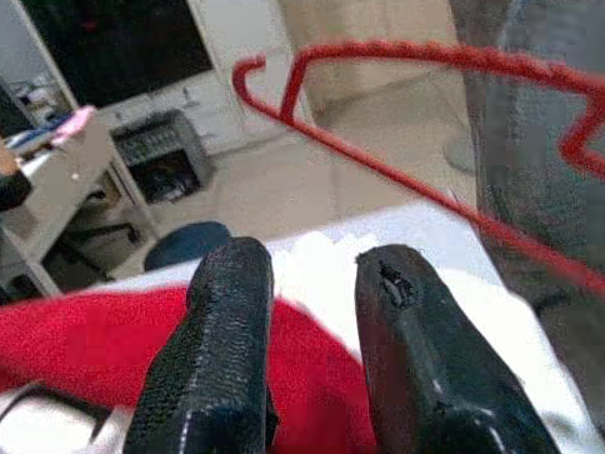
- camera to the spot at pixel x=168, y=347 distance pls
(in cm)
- The spot at pixel x=168, y=347 sits 7 centimetres from the camera.
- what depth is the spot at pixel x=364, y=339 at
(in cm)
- From the viewpoint of this photo, the spot at pixel x=364, y=339 is 9 centimetres away.
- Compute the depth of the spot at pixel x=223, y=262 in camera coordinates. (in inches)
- From the viewpoint of this photo, the spot at pixel x=223, y=262 is 3 inches away.
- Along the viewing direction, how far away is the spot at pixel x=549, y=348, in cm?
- From the lens, the spot at pixel x=549, y=348 is about 32 centimetres away.
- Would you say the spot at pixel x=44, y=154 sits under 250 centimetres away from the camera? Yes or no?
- Yes.
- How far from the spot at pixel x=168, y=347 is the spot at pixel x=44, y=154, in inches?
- In the real scene, the spot at pixel x=44, y=154 and the spot at pixel x=168, y=347 are separated by 44 inches, point to point.
